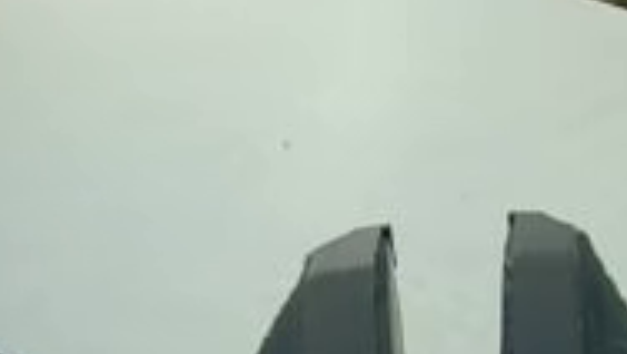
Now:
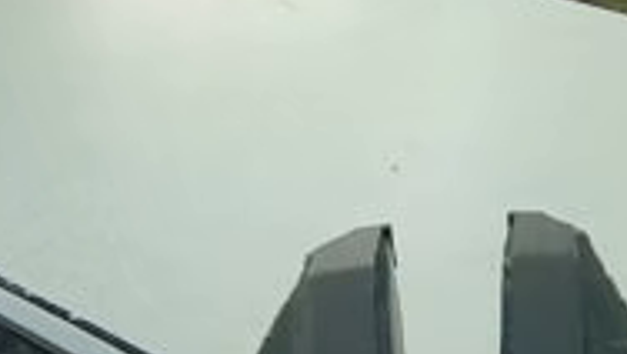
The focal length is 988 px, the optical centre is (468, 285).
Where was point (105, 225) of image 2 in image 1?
out of view
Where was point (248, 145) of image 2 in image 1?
[135, 117]
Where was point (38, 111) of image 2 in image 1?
out of view
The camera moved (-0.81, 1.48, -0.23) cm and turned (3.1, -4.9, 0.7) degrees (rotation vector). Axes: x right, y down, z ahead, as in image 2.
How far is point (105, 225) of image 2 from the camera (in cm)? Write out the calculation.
In image 1: out of view, so can't triangulate
Depth ≈ 33.6 cm
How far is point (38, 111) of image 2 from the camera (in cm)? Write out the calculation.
In image 1: out of view, so can't triangulate
Depth ≈ 41.6 cm
